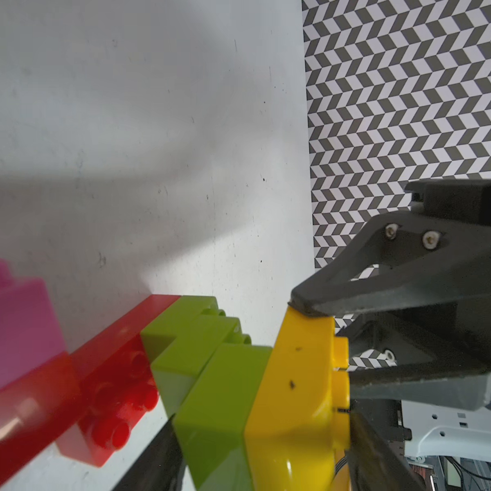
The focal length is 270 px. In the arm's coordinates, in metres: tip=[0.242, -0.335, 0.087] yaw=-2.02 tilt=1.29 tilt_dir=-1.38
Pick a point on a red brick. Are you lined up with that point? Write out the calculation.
Red brick: at (116, 381)
Where the gripper would land if it went straight down: (147, 404)
Error right in the picture ~ -0.013 m
Error up in the picture ~ 0.010 m
Picture right, in the arm's axes = (cos(yaw), sin(yaw)) = (cos(-2.02), sin(-2.02)) = (-0.434, -0.901)
Picture up, in the arm's axes = (-sin(yaw), cos(yaw)) = (0.901, -0.434)
Move = error right * picture right + error up * picture up = -0.013 * (-0.434, -0.901) + 0.010 * (0.901, -0.434) = (0.015, 0.007) m
Target = tip + move = (0.242, -0.335) + (0.015, 0.007) = (0.257, -0.328) m
Length of the move = sqrt(0.015**2 + 0.007**2) = 0.017 m
Lined up (within 0.02 m)? 0.017 < 0.02, so yes
